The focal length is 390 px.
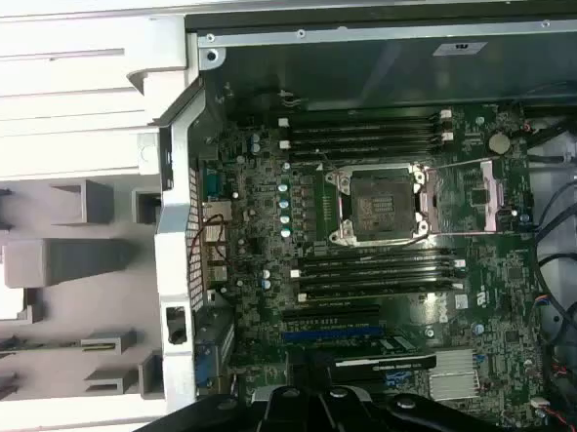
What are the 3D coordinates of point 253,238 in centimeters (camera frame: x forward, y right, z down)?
(35.5, -3.2, 2.1)

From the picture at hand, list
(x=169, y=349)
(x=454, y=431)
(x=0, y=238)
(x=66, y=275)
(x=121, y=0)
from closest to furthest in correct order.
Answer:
(x=454, y=431), (x=169, y=349), (x=66, y=275), (x=0, y=238), (x=121, y=0)

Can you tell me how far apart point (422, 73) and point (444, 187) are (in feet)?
0.383

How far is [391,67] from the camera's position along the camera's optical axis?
28.0cm

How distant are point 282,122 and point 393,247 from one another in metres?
0.153

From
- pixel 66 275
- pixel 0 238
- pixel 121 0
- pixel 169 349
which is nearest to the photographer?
pixel 169 349

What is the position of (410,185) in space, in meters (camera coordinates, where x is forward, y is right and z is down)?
(0.361, 0.113, -0.028)

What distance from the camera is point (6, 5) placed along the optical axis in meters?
0.379

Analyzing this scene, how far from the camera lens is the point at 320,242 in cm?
35.9

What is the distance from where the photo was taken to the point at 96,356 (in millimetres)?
358

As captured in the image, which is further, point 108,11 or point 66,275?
point 108,11

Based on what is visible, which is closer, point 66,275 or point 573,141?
point 66,275

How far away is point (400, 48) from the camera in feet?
0.783

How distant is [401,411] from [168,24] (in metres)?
0.213

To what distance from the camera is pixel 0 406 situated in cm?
35.8

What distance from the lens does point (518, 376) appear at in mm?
359

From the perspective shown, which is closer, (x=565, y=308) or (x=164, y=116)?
(x=164, y=116)

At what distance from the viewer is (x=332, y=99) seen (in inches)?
13.50

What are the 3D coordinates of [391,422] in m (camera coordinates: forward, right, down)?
(0.105, 0.028, 0.057)

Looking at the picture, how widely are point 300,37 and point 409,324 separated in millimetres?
268

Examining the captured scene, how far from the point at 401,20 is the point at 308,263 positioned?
0.694 ft

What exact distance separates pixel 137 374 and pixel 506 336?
349mm

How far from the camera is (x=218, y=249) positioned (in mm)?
340
